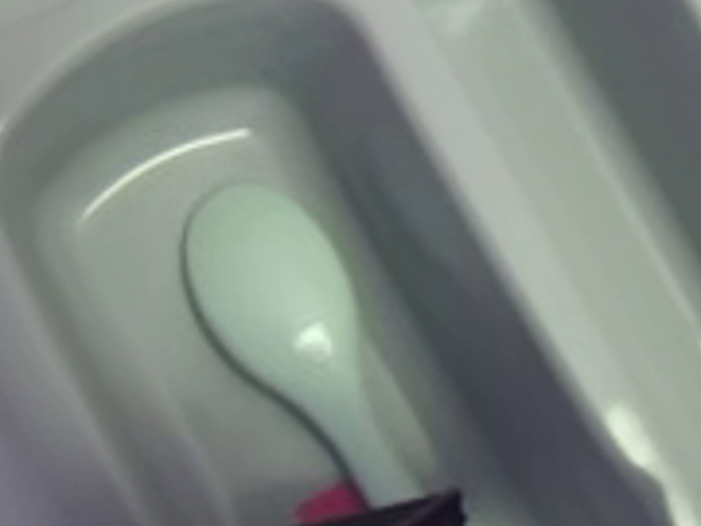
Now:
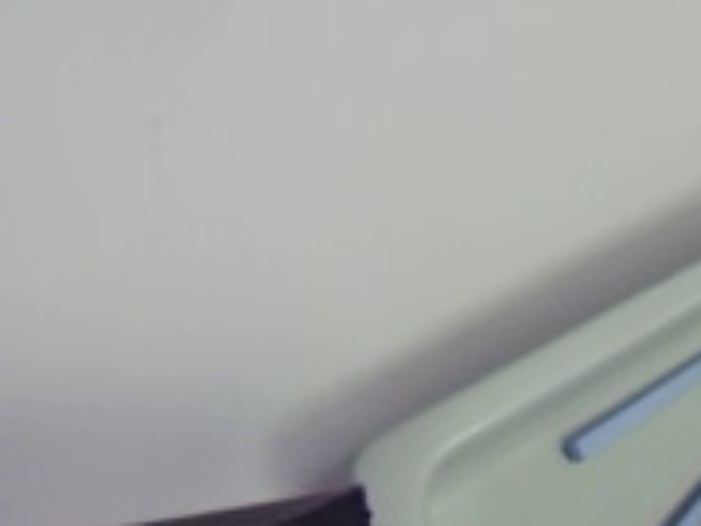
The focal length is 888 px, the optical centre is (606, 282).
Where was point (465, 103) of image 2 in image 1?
out of view
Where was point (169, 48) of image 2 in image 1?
out of view
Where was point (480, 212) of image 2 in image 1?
out of view
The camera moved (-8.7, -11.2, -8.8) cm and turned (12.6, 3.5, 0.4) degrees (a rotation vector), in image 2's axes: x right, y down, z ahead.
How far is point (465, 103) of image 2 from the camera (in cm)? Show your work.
Match in image 1: out of view, so can't triangulate
Estimated depth ≈ 27.5 cm
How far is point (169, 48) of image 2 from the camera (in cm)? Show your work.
Match in image 1: out of view, so can't triangulate
Estimated depth ≈ 22.6 cm
